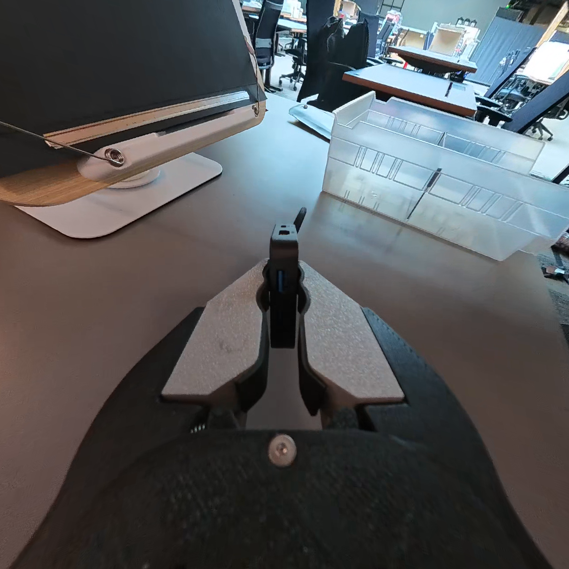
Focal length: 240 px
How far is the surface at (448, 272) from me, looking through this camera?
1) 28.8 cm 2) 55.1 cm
1)
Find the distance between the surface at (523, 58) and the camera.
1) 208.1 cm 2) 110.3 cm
1)
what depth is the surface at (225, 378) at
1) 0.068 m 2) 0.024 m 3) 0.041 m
1)
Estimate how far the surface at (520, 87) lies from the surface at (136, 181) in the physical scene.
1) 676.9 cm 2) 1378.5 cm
1)
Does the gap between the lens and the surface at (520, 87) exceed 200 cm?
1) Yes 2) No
1)
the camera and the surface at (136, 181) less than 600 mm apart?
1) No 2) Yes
2)
